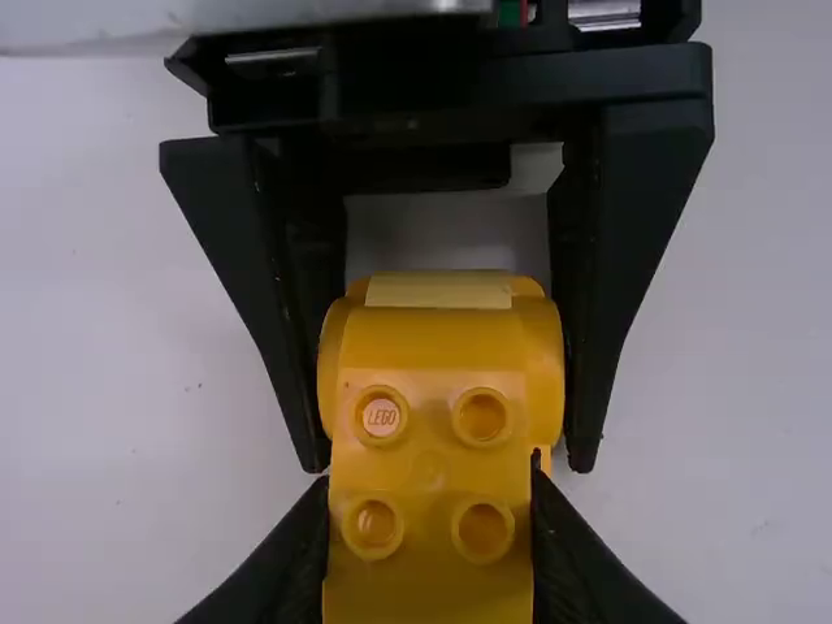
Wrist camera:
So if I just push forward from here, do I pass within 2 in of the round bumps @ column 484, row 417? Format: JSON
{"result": true}
